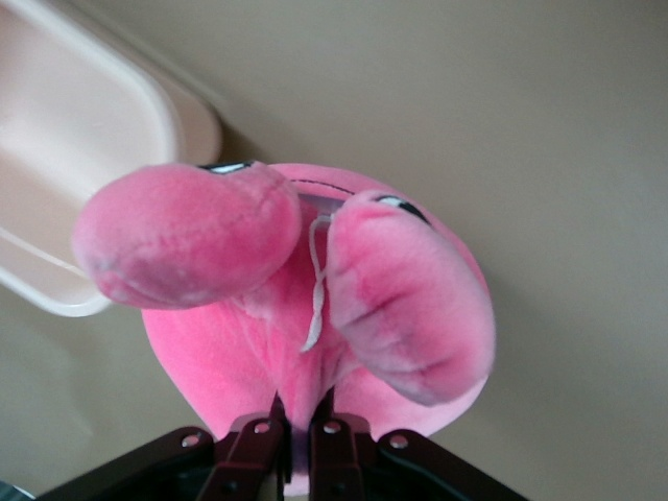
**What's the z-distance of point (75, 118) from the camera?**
approx. 45.7cm

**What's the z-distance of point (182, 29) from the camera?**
approx. 41.0cm

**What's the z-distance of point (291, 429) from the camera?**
approx. 12.8cm

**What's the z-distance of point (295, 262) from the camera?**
approx. 12.1cm

